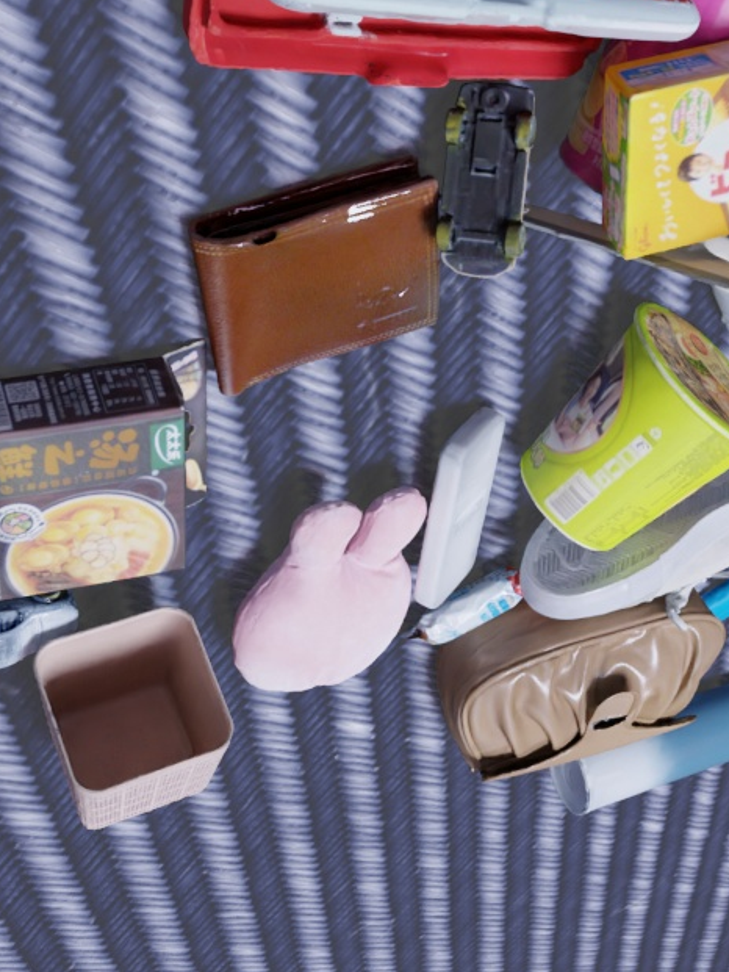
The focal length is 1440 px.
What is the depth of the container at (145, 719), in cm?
82.1
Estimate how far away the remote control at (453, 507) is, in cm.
87.3
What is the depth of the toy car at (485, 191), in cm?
68.7
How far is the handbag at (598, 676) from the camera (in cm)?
101.9
